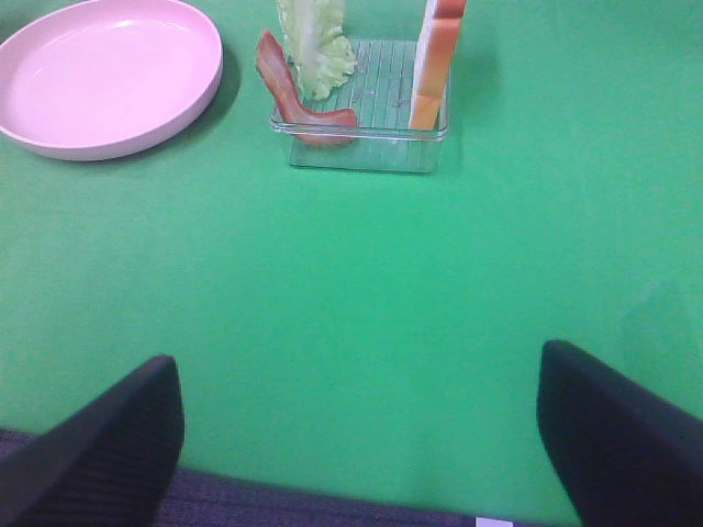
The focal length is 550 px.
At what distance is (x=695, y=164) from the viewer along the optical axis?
430mm

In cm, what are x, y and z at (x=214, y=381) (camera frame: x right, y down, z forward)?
(-8.4, 8.5, 34.1)

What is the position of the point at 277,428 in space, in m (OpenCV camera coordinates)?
(-0.043, 0.108, 0.323)

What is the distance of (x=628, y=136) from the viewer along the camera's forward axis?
44.8 cm

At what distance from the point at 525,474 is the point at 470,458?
3.0 centimetres

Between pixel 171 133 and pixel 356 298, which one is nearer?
pixel 356 298

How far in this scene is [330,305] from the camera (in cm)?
36.9

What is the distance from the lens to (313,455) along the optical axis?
31.4 centimetres

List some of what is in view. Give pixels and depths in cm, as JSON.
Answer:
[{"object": "bread slices", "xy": [438, 56], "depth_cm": 35.4}]

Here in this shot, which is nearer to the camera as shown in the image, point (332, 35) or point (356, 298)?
point (356, 298)

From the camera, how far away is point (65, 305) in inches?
14.71

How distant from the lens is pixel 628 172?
427 millimetres

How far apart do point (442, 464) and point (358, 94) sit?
31.1 cm

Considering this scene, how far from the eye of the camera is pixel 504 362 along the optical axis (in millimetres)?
342

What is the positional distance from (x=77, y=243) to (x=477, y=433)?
0.305 metres

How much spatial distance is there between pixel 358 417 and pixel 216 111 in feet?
0.958

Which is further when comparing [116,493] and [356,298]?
[356,298]

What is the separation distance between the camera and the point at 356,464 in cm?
31.1
